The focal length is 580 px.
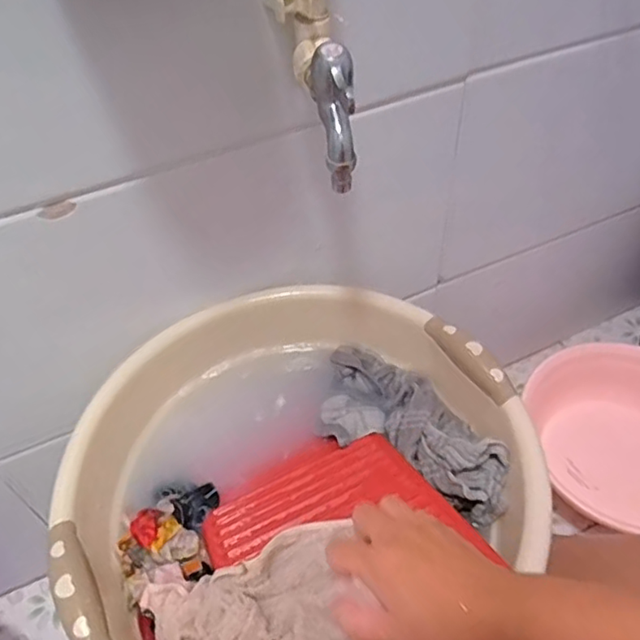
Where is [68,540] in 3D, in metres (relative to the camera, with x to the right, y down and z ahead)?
(-0.207, 0.182, 0.482)

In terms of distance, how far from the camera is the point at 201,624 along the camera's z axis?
440mm

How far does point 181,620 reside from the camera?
0.448 meters

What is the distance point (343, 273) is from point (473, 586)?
0.431 m

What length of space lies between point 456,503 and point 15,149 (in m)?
0.485

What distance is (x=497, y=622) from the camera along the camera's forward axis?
323 mm

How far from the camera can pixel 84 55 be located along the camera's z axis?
452 millimetres

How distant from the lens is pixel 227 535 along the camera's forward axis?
20.68 inches

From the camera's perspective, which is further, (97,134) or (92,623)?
(97,134)

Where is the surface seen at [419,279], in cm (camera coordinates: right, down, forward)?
(13.9, -5.6, 81.6)

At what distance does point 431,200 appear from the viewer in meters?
0.729

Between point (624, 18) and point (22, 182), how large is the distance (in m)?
0.646

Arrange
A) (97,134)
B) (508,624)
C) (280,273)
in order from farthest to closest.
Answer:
1. (280,273)
2. (97,134)
3. (508,624)

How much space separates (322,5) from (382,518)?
39.2 centimetres

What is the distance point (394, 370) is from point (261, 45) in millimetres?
352

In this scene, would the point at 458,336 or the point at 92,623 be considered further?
the point at 458,336

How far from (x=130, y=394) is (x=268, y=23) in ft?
1.247

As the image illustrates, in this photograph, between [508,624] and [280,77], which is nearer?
[508,624]

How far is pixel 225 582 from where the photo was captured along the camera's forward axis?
0.455 meters

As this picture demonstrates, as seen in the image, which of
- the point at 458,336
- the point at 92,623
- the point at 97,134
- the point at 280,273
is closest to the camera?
the point at 92,623

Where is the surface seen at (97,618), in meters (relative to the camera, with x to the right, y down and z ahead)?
(-0.169, 0.226, 0.442)

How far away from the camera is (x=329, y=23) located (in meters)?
0.471

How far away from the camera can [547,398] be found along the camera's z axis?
970 mm
